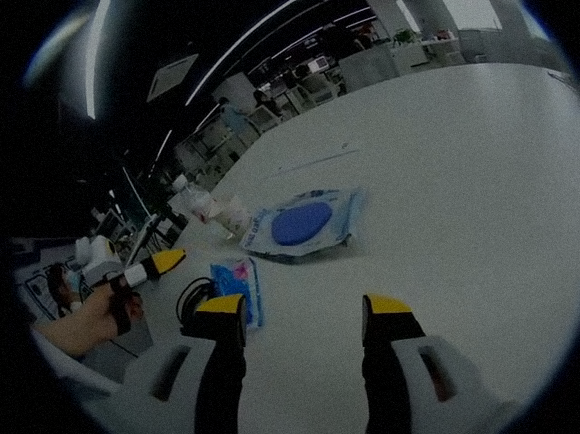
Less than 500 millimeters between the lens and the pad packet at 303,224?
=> Yes
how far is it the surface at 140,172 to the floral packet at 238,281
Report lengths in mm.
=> 5975 millimeters
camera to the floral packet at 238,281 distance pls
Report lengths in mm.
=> 278 millimeters
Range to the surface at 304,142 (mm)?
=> 578 millimeters
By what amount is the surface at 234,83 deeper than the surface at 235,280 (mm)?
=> 4449 millimeters
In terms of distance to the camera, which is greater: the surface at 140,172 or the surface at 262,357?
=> The surface at 140,172
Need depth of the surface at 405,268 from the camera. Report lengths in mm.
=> 162 millimeters
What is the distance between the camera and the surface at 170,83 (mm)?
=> 2268 millimeters
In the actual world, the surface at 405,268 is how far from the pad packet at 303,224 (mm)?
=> 156 millimeters
